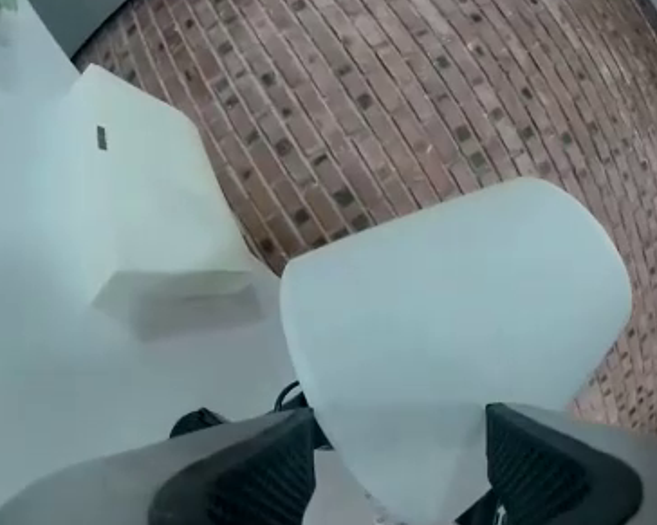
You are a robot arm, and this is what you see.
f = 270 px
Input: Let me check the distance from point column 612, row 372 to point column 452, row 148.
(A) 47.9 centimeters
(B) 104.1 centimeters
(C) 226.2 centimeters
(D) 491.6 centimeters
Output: (B)
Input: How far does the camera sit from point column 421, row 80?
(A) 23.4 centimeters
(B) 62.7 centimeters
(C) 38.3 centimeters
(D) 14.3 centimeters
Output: (B)
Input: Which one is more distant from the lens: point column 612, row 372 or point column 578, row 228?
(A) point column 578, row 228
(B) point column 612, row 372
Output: (B)
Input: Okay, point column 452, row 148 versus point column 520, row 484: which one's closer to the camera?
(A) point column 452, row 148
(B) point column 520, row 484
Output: (B)
